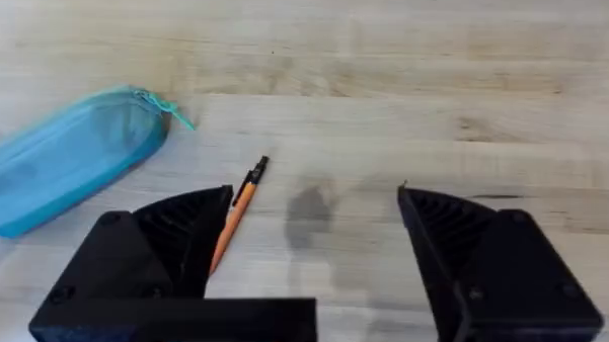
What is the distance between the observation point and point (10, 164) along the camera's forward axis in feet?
1.157

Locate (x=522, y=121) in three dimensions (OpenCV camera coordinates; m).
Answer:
(0.232, -0.052, 0.389)

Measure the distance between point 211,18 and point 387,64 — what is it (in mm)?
214

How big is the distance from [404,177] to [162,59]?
0.311 metres

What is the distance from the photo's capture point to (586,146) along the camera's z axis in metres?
0.380

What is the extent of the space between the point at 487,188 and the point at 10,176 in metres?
0.476

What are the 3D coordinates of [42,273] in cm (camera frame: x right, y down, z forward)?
(-29.6, 11.6, 42.6)

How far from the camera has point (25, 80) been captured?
453 millimetres

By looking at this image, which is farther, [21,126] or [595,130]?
[21,126]

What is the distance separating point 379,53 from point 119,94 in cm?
27.6

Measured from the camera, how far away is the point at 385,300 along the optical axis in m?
0.386

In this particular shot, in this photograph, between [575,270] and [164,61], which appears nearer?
[575,270]

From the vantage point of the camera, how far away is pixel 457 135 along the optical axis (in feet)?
1.294

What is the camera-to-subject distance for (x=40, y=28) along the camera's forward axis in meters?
0.458

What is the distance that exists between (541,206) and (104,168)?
0.458m

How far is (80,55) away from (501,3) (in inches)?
19.42

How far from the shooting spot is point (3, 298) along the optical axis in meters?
0.428

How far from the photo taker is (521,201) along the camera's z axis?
38.2 centimetres

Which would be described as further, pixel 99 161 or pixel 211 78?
pixel 211 78

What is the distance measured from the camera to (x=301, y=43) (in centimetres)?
42.2

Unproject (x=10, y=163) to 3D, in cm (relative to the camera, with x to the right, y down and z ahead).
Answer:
(-27.5, -0.7, 35.2)
